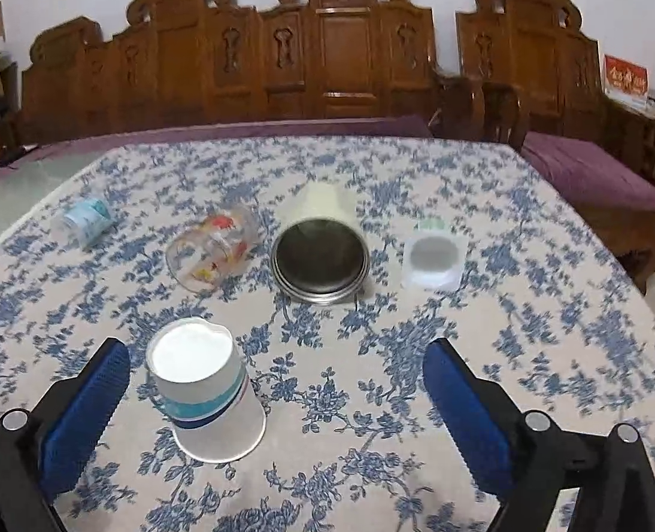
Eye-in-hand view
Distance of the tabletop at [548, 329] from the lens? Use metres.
0.315 m
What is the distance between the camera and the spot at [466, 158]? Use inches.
26.8 in
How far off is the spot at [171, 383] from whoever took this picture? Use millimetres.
178 mm
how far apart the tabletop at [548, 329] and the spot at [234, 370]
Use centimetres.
29.5 cm
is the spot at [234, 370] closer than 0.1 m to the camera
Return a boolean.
false
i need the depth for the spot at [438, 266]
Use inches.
14.2 in
